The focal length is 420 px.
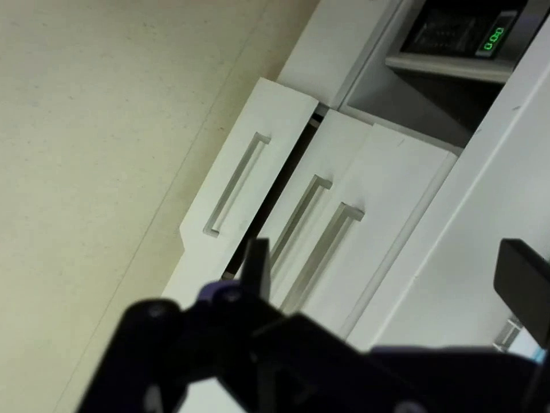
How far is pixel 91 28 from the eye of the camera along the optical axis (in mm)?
1133

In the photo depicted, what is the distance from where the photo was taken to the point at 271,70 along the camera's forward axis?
1.296 metres

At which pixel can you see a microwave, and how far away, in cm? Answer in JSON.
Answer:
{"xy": [460, 63], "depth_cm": 58.1}

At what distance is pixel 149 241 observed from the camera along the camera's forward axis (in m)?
1.398

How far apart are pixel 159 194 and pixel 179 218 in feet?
0.336

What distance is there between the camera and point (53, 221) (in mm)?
1295

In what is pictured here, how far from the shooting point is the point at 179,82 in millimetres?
1242

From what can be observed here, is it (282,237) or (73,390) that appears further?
(73,390)

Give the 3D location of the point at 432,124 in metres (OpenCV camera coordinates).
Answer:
(0.350, -0.183, 0.913)

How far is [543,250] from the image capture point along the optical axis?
0.497 m

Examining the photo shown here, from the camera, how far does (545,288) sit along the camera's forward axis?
4.83 inches

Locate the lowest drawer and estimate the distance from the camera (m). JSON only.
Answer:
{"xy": [248, 166], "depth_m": 0.959}

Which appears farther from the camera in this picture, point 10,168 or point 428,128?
point 10,168

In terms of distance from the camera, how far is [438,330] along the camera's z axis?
0.486 meters

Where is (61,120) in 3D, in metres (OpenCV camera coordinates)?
(-0.583, -0.237, 1.197)

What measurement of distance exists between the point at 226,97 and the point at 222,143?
0.141 m

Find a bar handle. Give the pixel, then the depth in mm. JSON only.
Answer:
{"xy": [343, 224], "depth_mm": 556}

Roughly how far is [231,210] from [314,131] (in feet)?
0.859

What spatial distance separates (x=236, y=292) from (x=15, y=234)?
4.529 feet

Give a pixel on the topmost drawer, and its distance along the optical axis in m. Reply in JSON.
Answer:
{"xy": [403, 155], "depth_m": 0.526}

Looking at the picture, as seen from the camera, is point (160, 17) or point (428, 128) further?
point (160, 17)
